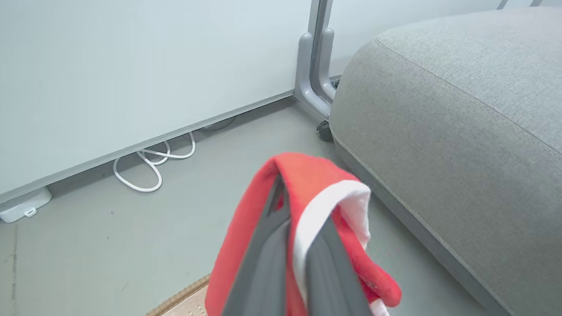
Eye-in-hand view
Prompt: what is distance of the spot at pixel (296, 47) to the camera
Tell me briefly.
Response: Along the camera's viewing axis, the spot at pixel (296, 47) is 0.689m out.

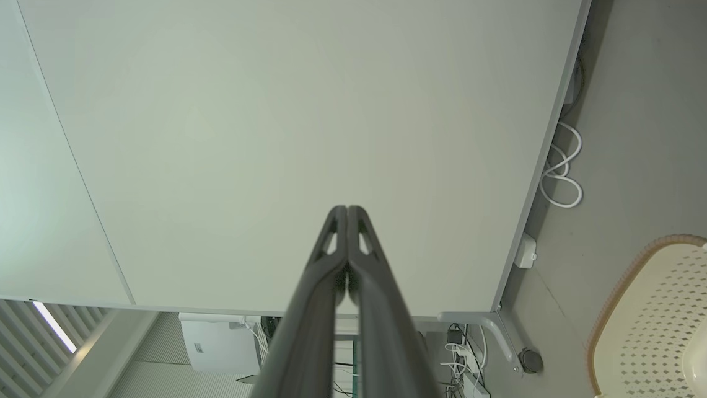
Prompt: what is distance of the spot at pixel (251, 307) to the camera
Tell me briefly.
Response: Along the camera's viewing axis, the spot at pixel (251, 307) is 0.972m out.

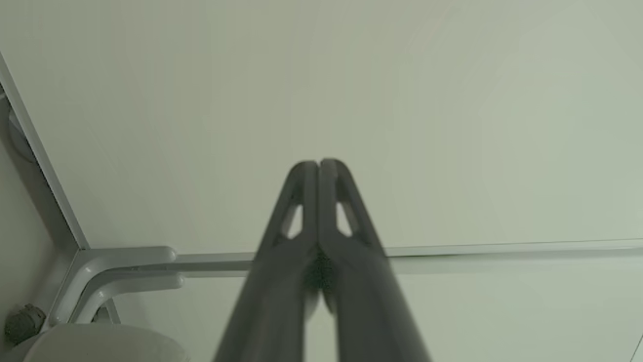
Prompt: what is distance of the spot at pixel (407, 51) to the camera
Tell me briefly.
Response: Along the camera's viewing axis, the spot at pixel (407, 51) is 0.674m out.

